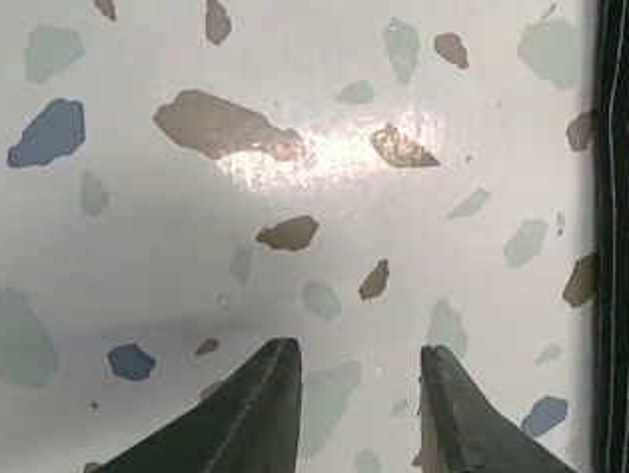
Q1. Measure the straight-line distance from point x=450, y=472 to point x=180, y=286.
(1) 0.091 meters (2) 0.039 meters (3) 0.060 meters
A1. (1) 0.091 meters

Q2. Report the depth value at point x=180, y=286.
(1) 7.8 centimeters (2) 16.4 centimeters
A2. (2) 16.4 centimeters

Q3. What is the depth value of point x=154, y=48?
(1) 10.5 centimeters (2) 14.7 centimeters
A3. (2) 14.7 centimeters

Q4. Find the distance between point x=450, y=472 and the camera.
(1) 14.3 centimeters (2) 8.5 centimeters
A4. (2) 8.5 centimeters

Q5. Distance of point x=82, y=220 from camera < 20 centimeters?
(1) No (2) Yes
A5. (2) Yes

